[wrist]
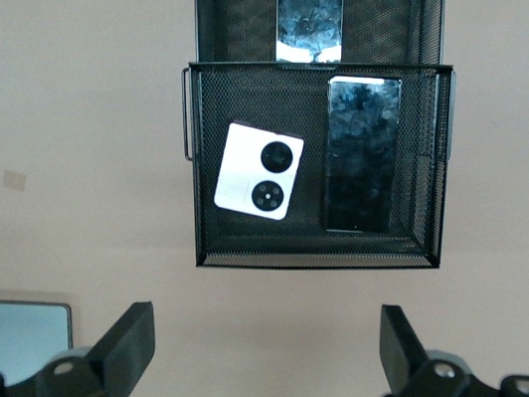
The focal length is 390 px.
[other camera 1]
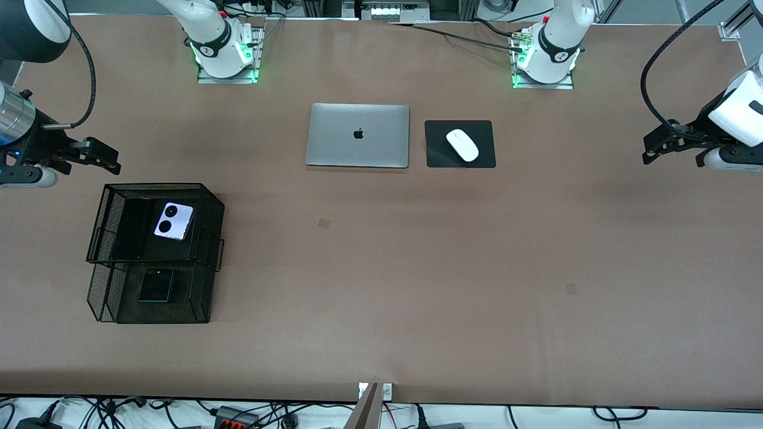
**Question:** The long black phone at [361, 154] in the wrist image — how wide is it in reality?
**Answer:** About 0.070 m.

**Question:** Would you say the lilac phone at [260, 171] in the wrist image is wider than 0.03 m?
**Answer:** Yep.

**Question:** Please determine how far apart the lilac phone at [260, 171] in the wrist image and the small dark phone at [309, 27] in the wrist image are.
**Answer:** That's roughly 0.176 m.

